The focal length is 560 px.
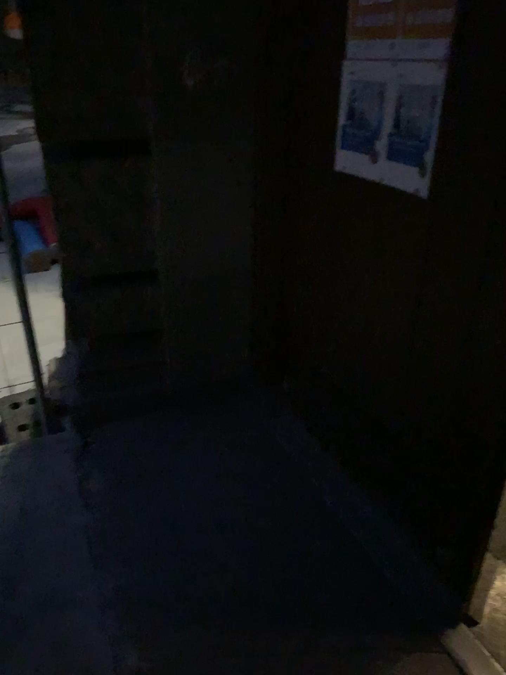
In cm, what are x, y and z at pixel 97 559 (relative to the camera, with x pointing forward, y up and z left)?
(178, -73, 49)

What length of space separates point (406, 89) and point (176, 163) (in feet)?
3.05

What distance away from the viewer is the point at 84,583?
1700 mm

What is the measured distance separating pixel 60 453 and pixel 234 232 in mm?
1134

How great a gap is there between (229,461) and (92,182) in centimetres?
118

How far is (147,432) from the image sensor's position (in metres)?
2.37

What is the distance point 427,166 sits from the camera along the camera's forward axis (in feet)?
4.51

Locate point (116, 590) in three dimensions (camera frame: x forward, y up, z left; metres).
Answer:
(1.67, -0.78, 0.41)

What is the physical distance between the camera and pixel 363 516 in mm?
1911

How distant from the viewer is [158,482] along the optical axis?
6.87 feet

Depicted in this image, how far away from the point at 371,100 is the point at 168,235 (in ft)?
3.11

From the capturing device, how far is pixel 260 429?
7.83 feet

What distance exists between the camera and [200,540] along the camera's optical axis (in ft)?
6.03

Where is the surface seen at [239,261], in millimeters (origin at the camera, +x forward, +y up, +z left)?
(2318, 286, 50)

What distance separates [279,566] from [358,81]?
57.9 inches

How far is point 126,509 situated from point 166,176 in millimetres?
1209

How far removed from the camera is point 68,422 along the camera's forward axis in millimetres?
2424

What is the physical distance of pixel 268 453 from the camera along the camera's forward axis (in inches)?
88.3
